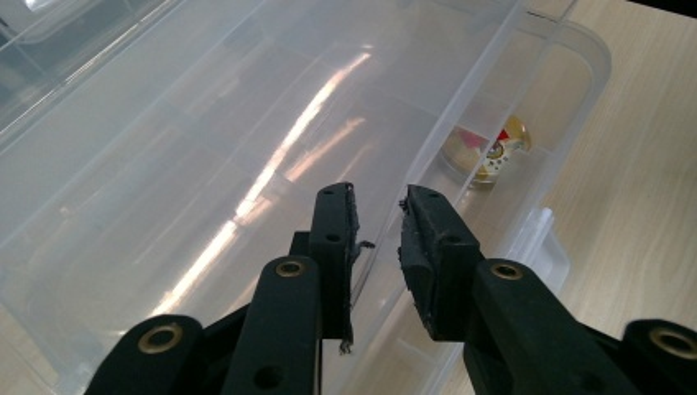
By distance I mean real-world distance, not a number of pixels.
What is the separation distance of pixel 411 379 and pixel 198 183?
23.3 centimetres

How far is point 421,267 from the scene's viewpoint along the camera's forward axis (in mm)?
81

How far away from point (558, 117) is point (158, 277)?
36.9cm

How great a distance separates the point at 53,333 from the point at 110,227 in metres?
0.088

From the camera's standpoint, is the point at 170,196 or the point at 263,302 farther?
the point at 170,196

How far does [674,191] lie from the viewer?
0.912 ft

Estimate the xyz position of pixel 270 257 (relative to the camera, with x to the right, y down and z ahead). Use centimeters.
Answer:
(-6.2, 4.7, 28.2)

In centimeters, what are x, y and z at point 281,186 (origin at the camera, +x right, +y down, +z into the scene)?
(-5.8, -0.9, 30.8)

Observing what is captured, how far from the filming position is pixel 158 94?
1.140 ft

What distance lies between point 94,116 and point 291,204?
21.7 centimetres

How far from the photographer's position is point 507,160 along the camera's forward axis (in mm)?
297

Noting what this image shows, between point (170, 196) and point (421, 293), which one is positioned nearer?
point (421, 293)

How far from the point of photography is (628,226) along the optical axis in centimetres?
26.9

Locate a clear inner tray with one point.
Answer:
(206, 147)

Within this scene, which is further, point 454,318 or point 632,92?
point 632,92

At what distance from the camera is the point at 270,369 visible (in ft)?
0.166

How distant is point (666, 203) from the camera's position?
0.274 meters

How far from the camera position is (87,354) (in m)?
0.262
